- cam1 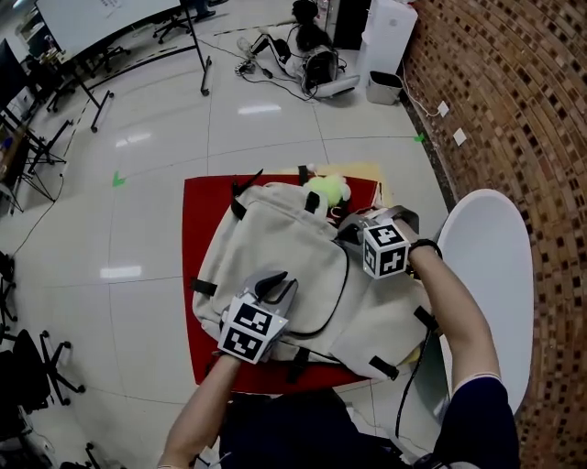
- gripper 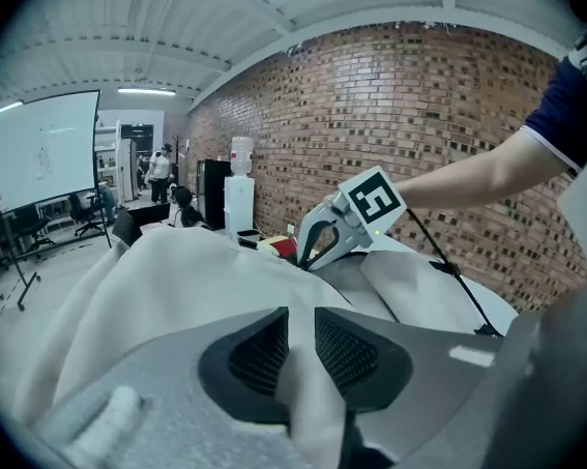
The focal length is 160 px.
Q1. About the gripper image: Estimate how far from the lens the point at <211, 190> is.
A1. I'd say 6.5 feet.

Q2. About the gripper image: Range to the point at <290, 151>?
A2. That's 4.7 feet.

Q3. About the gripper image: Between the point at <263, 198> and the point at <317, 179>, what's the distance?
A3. Just about 2.5 feet.

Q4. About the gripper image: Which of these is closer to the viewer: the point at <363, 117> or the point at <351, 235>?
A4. I'd say the point at <351, 235>.

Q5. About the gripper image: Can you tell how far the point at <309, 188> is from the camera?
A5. 4.6 feet, roughly.

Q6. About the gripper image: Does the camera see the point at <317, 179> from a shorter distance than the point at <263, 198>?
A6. Yes

